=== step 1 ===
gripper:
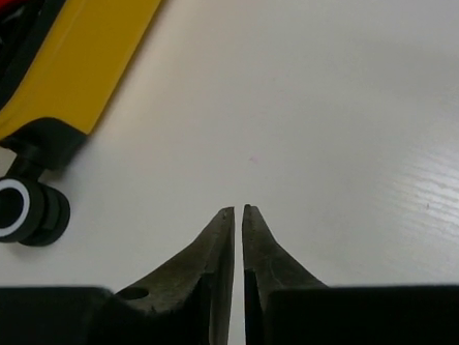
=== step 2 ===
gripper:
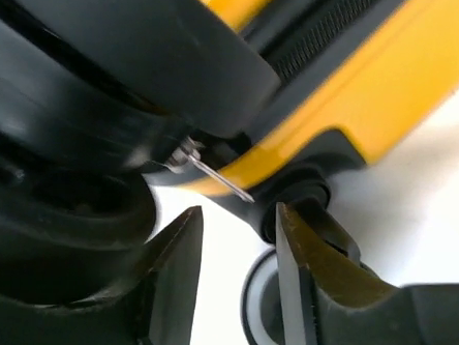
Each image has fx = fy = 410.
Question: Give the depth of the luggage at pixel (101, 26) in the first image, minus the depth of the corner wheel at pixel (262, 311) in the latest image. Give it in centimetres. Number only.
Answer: 14.9

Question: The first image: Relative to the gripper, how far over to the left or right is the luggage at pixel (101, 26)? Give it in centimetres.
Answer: left 11.6

